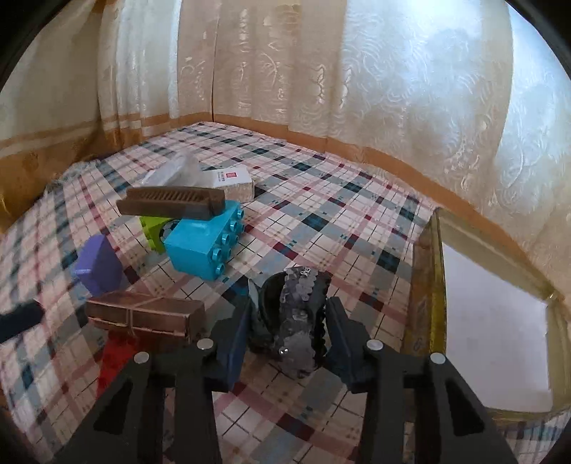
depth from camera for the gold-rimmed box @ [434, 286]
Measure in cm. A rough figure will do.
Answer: 13 cm.
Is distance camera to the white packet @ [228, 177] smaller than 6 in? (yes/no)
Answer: No.
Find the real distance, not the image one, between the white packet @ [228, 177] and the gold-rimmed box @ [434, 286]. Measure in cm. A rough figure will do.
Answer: 22 cm.
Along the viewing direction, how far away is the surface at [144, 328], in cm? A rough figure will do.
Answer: 9 cm.
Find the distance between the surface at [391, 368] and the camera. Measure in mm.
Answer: 62 mm.
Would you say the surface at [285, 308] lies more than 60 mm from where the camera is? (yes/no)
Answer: Yes.
